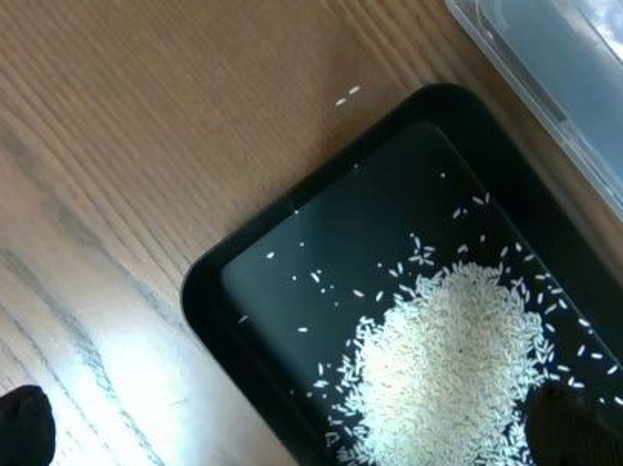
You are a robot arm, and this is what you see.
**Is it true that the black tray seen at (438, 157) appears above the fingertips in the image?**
yes

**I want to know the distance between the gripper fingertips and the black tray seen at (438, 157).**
9.0 in

